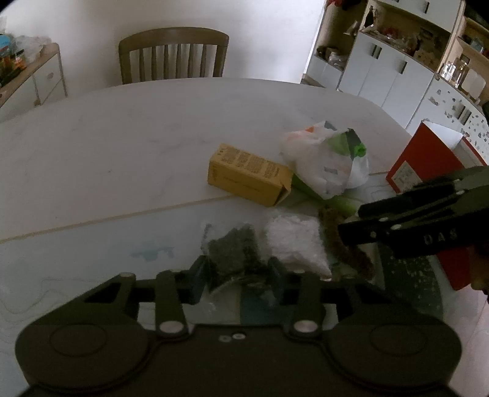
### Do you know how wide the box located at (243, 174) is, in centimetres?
4.3

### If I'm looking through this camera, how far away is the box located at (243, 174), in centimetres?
20.9

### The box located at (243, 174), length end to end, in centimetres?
8.0

